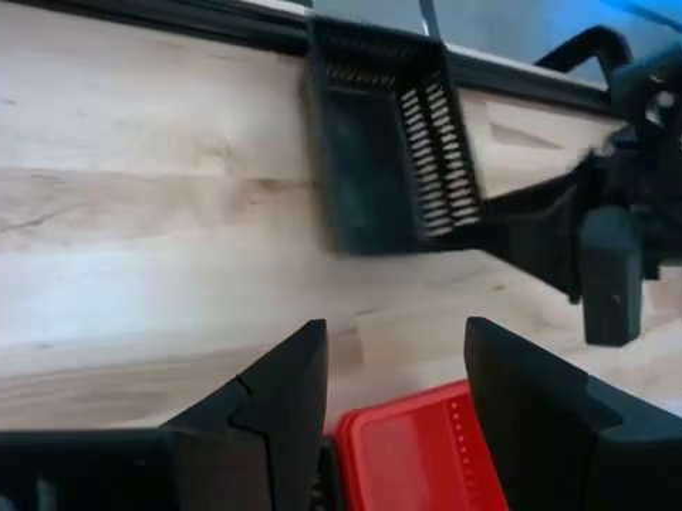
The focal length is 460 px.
Given the spot at (40, 122) and the lone black basket at (384, 149), return the one farther from the camera. Answer: the lone black basket at (384, 149)
Work out how much farther the spot at (473, 312) lies from the camera than the spot at (13, 325) does. A rough figure will do. Spell it out. Answer: fourteen centimetres
Tell me the distance between the camera and the spot at (385, 339). A rough figure will do. Spell it out. Answer: thirty-one centimetres
Quick one: depth of the spot at (60, 129)? A rough figure will do. Spell it out. Answer: twenty-five centimetres
Estimate the camera's range to the spot at (374, 179). A rough figure will do. Spell it out. Answer: thirty-four centimetres
Report the depth value at the spot at (282, 171). A rough figure will do. Spell it out. Answer: thirty-one centimetres
Find the distance between the spot at (473, 312) and the lone black basket at (384, 149). A rough figure will do. Spell it out. Answer: fourteen centimetres
